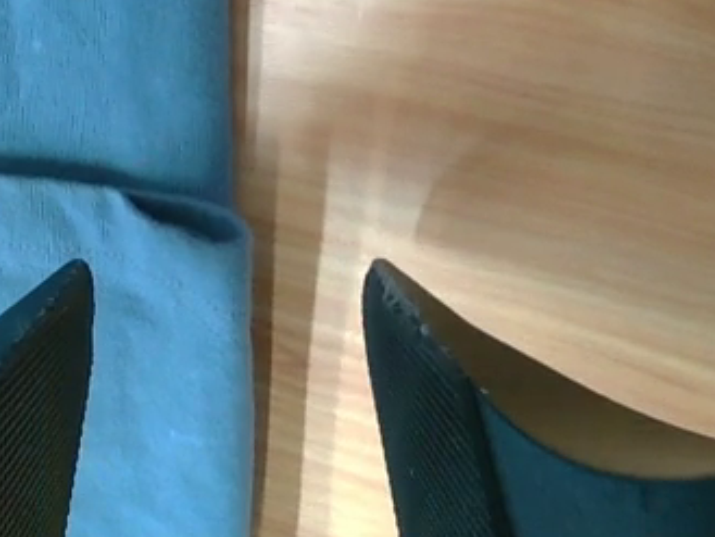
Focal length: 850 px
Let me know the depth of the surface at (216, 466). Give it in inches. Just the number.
7.5
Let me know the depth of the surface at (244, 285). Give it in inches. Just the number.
6.6
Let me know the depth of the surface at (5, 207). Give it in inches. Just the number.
6.9
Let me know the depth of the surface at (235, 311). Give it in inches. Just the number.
6.7
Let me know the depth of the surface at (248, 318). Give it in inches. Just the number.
6.8
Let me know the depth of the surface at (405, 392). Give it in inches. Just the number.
4.7
